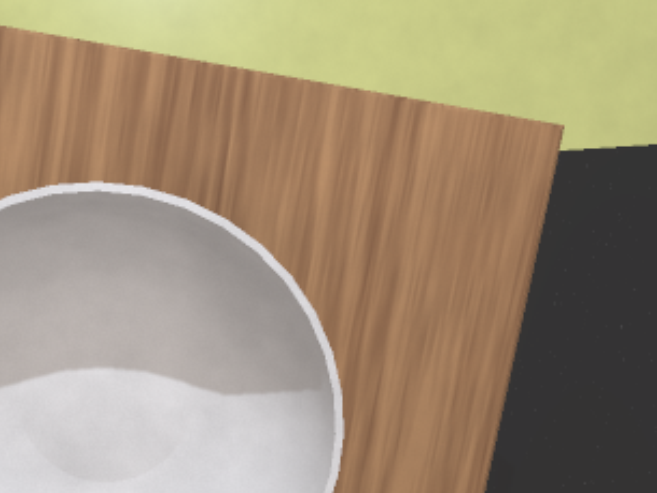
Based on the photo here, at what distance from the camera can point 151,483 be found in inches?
15.33

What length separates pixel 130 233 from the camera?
362 millimetres

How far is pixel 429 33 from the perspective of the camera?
1234 millimetres

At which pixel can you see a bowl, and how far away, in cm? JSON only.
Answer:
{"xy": [93, 423], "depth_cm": 38.4}

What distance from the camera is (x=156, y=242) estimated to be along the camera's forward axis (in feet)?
1.20

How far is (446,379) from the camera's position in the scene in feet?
1.36

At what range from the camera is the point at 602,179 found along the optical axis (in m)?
0.57
